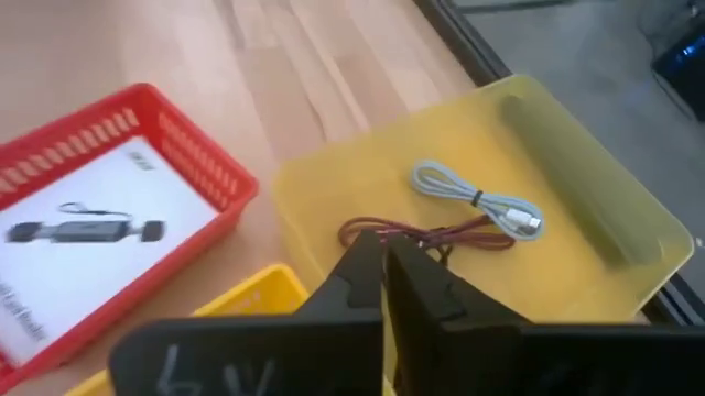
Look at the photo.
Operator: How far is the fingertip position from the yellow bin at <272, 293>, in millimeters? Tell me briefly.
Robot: 107 mm away.
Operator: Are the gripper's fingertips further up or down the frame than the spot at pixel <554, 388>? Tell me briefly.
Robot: In the frame, the gripper's fingertips appear further up.
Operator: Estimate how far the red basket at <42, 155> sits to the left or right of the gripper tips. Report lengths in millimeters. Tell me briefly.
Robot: For the red basket: 187 mm left.
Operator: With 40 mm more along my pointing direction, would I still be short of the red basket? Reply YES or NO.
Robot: YES.
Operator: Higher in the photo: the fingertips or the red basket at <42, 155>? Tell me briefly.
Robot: In the photo, the red basket at <42, 155> appears higher than the fingertips.
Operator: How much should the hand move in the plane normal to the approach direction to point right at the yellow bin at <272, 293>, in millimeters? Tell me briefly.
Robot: The gripper should go 54 mm left and 62 mm down.
